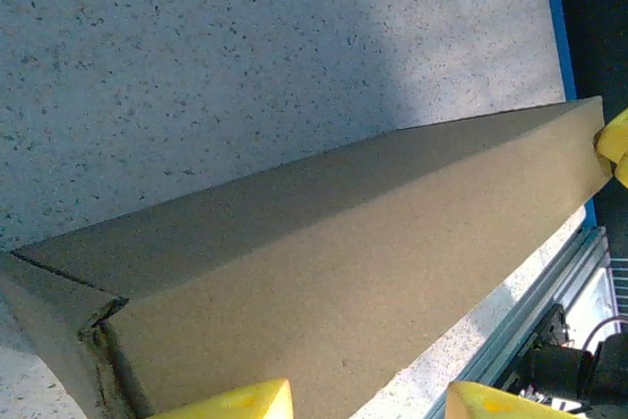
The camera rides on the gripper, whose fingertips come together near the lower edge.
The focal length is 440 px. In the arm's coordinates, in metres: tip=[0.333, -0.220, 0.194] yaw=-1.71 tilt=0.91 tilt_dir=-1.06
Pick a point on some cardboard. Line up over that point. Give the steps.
Cardboard: pixel (318, 270)
Going straight down, the gripper lands at: (306, 382)
Gap right in the image ~ 0.003 m
Gap up in the image ~ 0.028 m
Image right, in the arm's axes = (cos(yaw), sin(yaw)) = (cos(-1.71), sin(-1.71)) = (-0.139, -0.990)
Image up, in the arm's axes = (-sin(yaw), cos(yaw)) = (0.990, -0.139)
Move = gap right * image right + gap up * image up = 0.003 * (-0.139, -0.990) + 0.028 * (0.990, -0.139) = (0.027, -0.007) m
New position = tip + move = (0.333, -0.220) + (0.027, -0.007) = (0.360, -0.227) m
Distance to move = sqrt(0.027**2 + (-0.007)**2) = 0.028 m
Lined up before the move (within 0.02 m)? 0.028 >= 0.02, so no
